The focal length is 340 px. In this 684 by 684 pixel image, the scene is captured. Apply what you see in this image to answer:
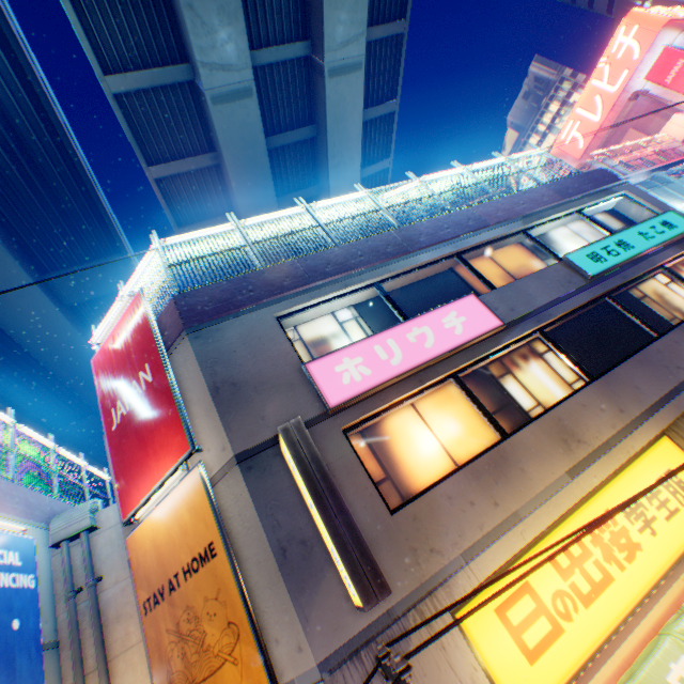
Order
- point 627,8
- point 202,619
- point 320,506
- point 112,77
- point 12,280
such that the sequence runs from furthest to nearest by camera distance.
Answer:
point 627,8 → point 12,280 → point 112,77 → point 202,619 → point 320,506

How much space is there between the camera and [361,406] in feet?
21.2

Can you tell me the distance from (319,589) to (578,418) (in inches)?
224

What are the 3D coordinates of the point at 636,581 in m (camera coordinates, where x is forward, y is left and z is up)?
(5.25, -4.52, -3.69)

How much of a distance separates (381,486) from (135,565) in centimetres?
487

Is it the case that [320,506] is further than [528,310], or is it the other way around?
[528,310]

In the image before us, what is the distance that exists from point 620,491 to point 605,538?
0.97m

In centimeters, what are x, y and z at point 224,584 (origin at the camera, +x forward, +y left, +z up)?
(511, 175, -361)

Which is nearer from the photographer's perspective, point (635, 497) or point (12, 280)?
point (635, 497)

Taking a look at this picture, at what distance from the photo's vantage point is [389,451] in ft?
21.8

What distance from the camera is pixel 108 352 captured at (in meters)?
8.49

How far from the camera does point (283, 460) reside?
5766 mm

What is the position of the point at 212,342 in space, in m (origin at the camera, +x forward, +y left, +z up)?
(7.04, 2.67, -0.01)

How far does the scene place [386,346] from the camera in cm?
717

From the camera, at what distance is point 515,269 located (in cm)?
1023

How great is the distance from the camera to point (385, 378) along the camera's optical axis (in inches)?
264

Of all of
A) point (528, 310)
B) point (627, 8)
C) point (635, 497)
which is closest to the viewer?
point (635, 497)

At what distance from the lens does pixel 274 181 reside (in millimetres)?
19734

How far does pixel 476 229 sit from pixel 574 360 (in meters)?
4.67

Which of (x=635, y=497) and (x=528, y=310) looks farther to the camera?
(x=528, y=310)

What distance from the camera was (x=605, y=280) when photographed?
931 cm

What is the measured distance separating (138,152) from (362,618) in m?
18.8

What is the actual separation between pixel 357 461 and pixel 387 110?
69.0 ft
